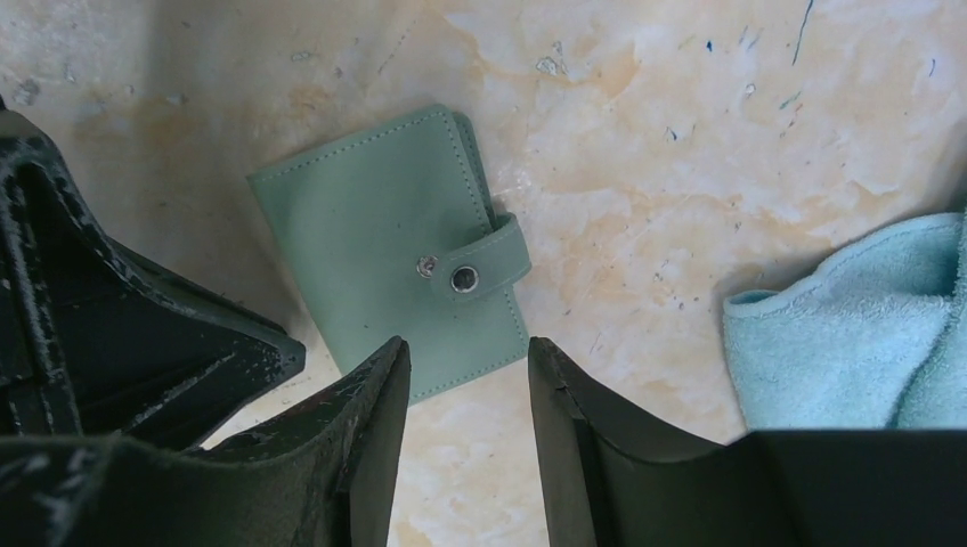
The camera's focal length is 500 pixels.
### Give me the side offset to the light blue towel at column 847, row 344, measured from the fingertips.
right: 16.7 centimeters

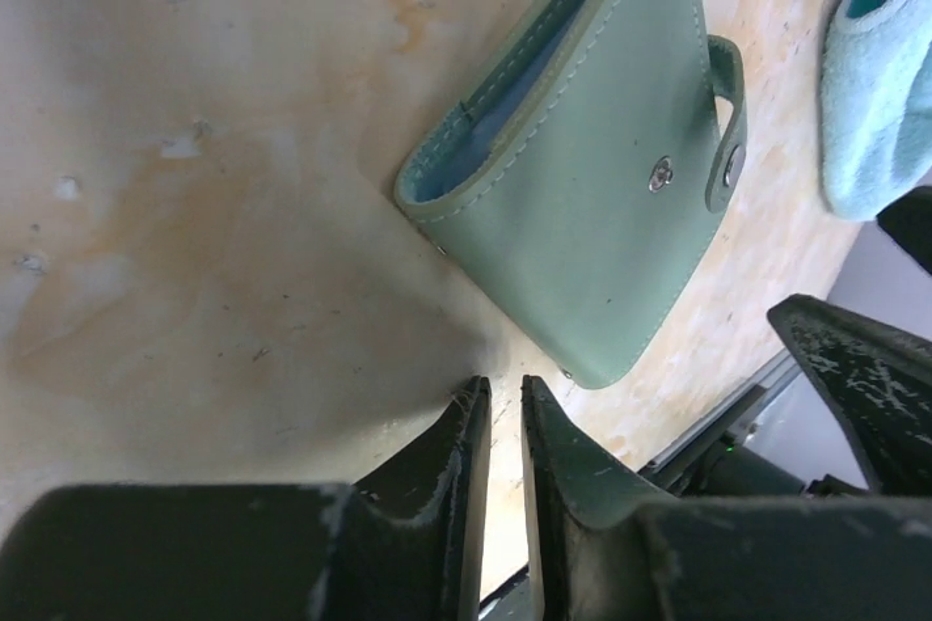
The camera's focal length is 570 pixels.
### Give me the side offset to the light blue towel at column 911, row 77, measured from the fingertips.
right: 21.0 centimeters

